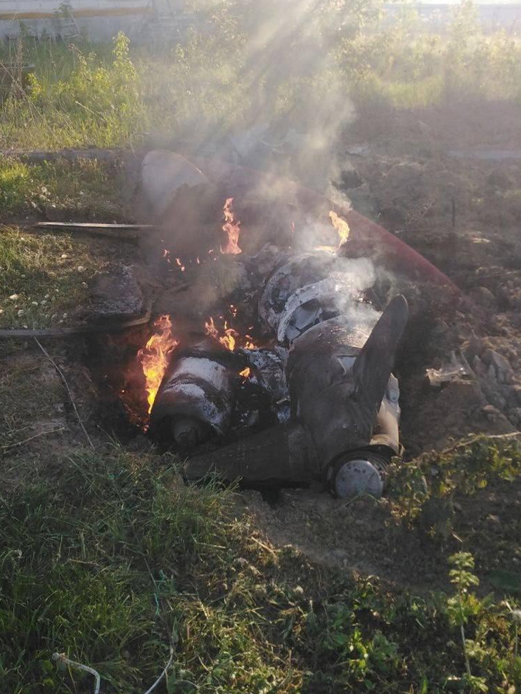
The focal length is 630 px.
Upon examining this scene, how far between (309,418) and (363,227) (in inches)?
112

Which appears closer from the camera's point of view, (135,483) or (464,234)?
(135,483)

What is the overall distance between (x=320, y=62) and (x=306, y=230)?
5.45 m

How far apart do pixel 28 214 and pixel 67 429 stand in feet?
10.3

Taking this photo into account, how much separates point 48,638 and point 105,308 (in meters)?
2.56

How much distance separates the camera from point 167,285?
5.13 metres

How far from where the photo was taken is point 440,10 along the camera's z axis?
21693mm

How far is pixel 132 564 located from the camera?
8.23 feet

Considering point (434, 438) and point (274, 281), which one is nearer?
point (434, 438)

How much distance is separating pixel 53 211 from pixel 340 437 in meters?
3.84

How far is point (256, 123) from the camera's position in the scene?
816 cm

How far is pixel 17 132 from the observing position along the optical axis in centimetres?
738

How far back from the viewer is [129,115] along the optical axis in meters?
7.79

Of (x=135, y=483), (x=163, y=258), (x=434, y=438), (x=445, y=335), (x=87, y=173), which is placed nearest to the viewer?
(x=135, y=483)

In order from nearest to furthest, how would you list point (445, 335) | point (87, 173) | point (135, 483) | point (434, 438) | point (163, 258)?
1. point (135, 483)
2. point (434, 438)
3. point (445, 335)
4. point (163, 258)
5. point (87, 173)

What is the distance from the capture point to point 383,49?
10428 mm

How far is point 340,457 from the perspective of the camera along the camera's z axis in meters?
3.23

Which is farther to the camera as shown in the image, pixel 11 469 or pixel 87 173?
pixel 87 173

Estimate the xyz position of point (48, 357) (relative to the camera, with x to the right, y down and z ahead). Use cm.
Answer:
(-129, 6, 384)

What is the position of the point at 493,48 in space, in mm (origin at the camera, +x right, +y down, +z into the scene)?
(4145, -5329, 11030)

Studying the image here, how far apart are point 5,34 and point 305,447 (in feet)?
44.5

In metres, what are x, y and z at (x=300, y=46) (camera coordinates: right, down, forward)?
(0.61, -4.57, 9.37)

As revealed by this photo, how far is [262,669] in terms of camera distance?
2166 millimetres
